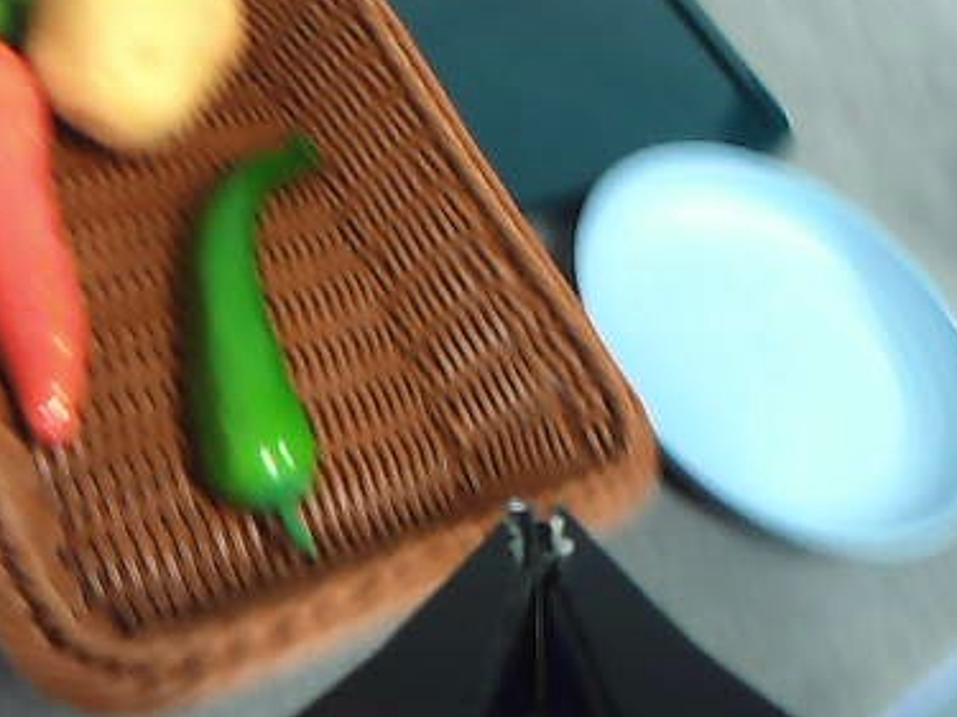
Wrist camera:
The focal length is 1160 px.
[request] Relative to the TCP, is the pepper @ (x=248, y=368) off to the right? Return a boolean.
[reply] false
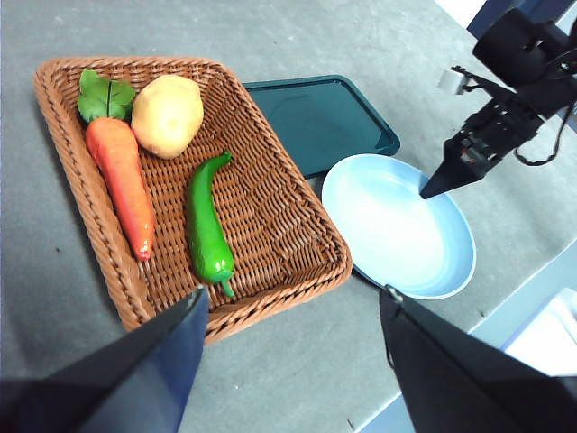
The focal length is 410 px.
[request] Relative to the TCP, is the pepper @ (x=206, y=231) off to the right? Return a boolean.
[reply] false
